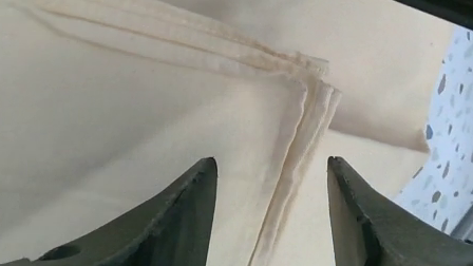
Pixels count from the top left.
forward distance from the gripper tips along the gripper's axis to the cloth located at [135, 27]: 1.9 in
fingertip-to-cloth located at [135, 27] lateral offset: 2.2 in to the left
